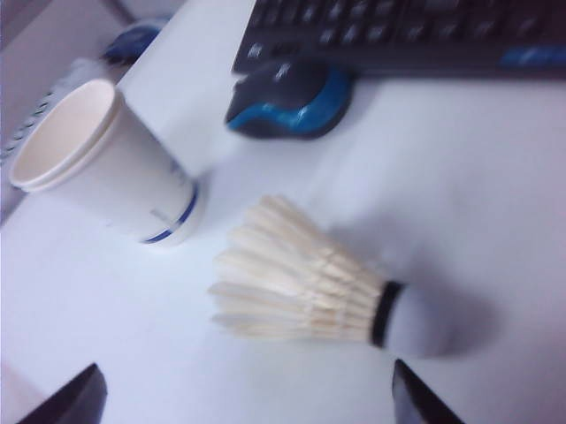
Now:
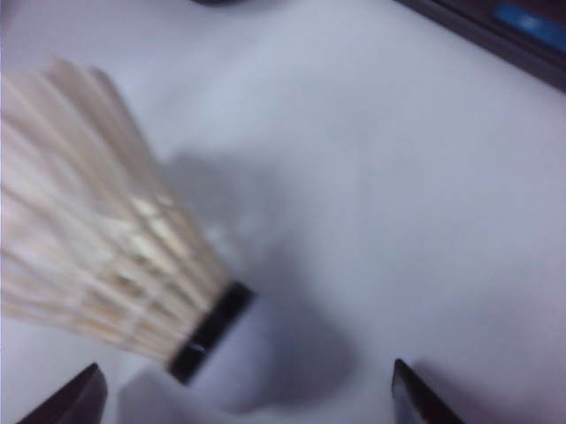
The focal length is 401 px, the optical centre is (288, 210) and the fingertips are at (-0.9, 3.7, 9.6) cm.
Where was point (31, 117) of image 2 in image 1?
[264, 224]
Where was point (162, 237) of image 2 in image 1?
[341, 263]
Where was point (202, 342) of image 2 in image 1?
[382, 315]
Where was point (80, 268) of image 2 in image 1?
[305, 289]
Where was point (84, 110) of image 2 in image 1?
[284, 215]
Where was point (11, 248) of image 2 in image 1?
[269, 288]
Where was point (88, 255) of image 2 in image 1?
[307, 281]
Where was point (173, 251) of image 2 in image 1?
[349, 269]
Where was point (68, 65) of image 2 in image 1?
[268, 197]
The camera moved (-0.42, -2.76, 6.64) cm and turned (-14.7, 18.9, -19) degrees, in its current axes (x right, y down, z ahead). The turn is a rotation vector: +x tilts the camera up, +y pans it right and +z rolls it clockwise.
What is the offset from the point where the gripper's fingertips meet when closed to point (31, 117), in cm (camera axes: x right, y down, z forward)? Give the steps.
Same point in image 1: (264, 224)
Lens distortion: small
Without the rotation = (264, 224) rotated by (14.7, -18.9, 19) degrees = (137, 84)
Parallax in x = 137 - 31 = 106 px
Pixels from centre = 137 - 288 = -151 px
Depth = (focal length * move right - pixels from centre * move ahead) / parallax = (401 * (-0.42) - (-151) * 6.64) / 106 = (-168.42 - (-1002.64)) / 106 = 834.22 / 106 = 7.9 cm
Right of the camera = (x - centre x) * depth / focal length = (31 - 288) * 7.9 / 401 = -5.1 cm
Down from the camera = (y - centre y) * depth / focal length = (117 - 210) * 7.9 / 401 = -1.8 cm
From the fingertips = (right, down, depth) - fingertips = (-5.1, -1.8, 7.9) - (-0.9, 3.7, 9.6) = (-4.2, -5.5, -1.7) cm
Would the fingertips close on that exact spot? no
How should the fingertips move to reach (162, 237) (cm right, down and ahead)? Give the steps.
Same point in image 1: (341, 263)
Lens distortion: small
Without the rotation = (341, 263) rotated by (14.7, -18.9, 19) degrees = (206, 153)
Parallax in y = 153 - 237 = -84 px
Pixels from centre = 153 - 210 = -57 px
Depth = (focal length * move down - pixels from centre * move ahead) / parallax = (401 * (-2.76) - (-57) * 6.64) / (-84) = (-1106.76 - (-378.48)) / (-84) = -728.28 / (-84) = 8.7 cm
Right of the camera = (x - centre x) * depth / focal length = (162 - 288) * 8.7 / 401 = -2.7 cm
Down from the camera = (y - centre y) * depth / focal length = (237 - 210) * 8.7 / 401 = 0.6 cm
From the fingertips = (right, down, depth) - fingertips = (-2.7, 0.6, 8.7) - (-0.9, 3.7, 9.6) = (-1.8, -3.1, -0.9) cm
Would the fingertips close on that exact spot? no
